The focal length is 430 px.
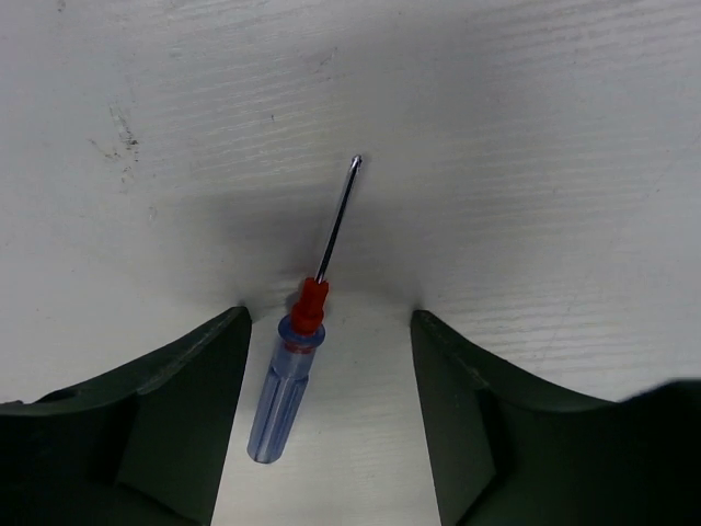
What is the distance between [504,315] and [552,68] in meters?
0.078

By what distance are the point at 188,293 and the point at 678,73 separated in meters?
0.155

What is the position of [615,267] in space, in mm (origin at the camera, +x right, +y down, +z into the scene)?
(88, -1, 138)

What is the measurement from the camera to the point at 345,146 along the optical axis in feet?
0.392

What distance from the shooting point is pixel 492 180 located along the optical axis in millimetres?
124

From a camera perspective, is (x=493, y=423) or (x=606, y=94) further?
(x=606, y=94)

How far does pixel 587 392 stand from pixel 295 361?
115 mm

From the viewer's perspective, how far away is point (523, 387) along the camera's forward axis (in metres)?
0.079

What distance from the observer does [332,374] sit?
161 millimetres

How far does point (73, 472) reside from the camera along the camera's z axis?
0.058m

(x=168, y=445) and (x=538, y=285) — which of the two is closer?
(x=168, y=445)

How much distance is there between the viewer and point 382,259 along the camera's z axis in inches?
5.39

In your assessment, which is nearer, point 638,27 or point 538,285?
point 638,27

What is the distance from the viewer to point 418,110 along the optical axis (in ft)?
0.376

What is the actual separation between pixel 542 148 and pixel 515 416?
0.281 feet

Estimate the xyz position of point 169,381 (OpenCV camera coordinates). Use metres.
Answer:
(-0.035, 0.022, 0.084)

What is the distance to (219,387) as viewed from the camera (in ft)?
0.384
